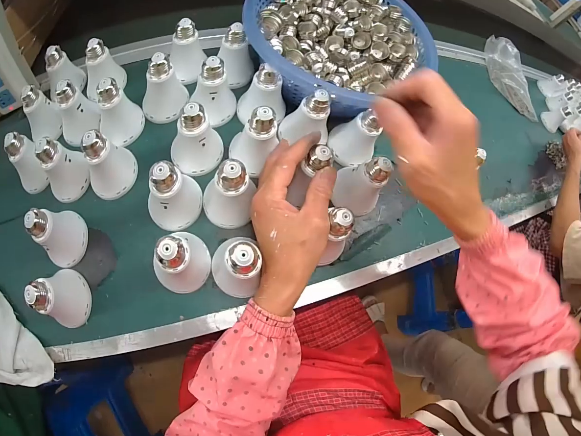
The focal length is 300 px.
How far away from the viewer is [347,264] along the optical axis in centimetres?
35.4

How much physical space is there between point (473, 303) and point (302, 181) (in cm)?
22.4

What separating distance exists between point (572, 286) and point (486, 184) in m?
0.311

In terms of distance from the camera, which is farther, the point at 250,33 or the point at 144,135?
the point at 144,135

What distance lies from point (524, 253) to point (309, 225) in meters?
0.203

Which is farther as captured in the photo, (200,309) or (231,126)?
(231,126)

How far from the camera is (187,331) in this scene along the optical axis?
11.73 inches

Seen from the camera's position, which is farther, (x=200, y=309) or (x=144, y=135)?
(x=144, y=135)

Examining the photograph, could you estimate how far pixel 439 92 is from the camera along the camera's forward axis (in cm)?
19.0

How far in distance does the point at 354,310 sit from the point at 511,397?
0.311m

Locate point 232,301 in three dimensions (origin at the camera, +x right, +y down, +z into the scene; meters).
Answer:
(-0.066, 0.090, 0.318)

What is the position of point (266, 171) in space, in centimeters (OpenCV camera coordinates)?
(-2.5, -4.6, 29.8)

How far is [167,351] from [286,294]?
0.836m

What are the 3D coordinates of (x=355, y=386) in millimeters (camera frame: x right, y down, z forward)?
(84, 247, 383)

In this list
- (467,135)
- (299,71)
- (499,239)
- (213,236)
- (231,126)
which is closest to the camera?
(467,135)

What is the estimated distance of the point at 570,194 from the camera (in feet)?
1.387

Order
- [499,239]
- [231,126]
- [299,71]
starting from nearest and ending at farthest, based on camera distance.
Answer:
1. [499,239]
2. [299,71]
3. [231,126]

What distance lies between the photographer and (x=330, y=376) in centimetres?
37.9

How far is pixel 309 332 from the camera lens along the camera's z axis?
0.450 m

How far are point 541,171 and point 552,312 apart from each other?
1.529 feet

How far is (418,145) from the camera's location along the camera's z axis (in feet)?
0.660

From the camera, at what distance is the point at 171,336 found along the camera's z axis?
0.293 metres

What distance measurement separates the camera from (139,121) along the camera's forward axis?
0.342 metres
